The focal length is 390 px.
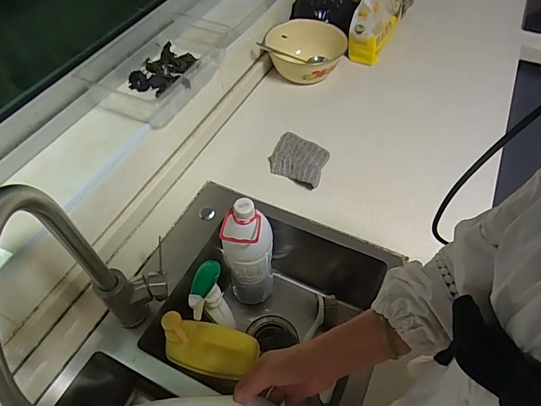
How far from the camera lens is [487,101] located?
102.4 cm

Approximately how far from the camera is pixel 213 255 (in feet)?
2.905

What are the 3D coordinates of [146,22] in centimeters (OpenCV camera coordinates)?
(-24.4, -35.4, 75.8)

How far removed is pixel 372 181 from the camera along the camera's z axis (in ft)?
2.581

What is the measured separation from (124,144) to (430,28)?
99.4cm

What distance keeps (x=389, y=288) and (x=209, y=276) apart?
1.040 feet

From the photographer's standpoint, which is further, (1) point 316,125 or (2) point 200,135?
(1) point 316,125

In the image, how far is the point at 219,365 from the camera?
58.6 cm

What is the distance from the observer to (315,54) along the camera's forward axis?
3.420 feet

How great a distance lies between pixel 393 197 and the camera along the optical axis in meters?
0.753

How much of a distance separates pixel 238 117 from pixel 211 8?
0.278 metres

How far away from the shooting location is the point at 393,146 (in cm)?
88.1

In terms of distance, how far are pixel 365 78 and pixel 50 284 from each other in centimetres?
85.0

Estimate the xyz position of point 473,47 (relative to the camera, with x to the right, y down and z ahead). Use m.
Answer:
(0.615, -0.469, 1.167)

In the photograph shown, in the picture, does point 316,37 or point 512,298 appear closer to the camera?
point 512,298

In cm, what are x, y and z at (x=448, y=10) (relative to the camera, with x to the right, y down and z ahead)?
(57.6, -62.0, 124.5)

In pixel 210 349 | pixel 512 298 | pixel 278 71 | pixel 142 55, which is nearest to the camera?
pixel 512 298

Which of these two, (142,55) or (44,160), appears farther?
(142,55)

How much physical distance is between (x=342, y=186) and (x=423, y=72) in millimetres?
517

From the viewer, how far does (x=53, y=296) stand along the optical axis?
60.0 centimetres

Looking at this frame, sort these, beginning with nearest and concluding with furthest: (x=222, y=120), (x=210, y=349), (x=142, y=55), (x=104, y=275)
(x=104, y=275), (x=210, y=349), (x=142, y=55), (x=222, y=120)

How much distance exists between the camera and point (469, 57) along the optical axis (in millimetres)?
1146

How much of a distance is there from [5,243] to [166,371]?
28.0 cm
